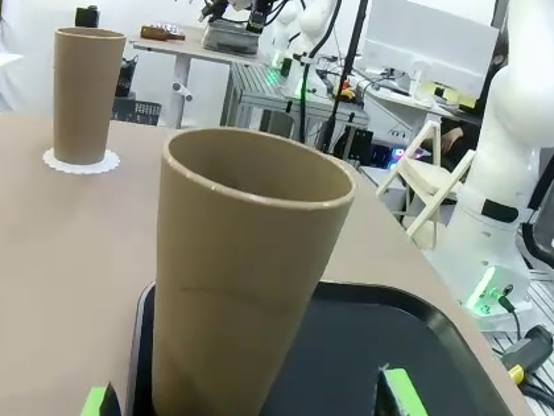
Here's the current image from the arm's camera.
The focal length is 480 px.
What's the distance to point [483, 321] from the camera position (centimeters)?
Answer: 68.2 cm or so.
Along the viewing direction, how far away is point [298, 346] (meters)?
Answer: It's about 0.340 m away.
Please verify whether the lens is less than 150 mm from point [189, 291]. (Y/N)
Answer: N
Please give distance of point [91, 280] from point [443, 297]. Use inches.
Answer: ~13.2 in
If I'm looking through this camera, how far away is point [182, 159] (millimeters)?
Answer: I'd say 223 mm.
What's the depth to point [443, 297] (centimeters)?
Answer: About 46.2 cm from the camera.
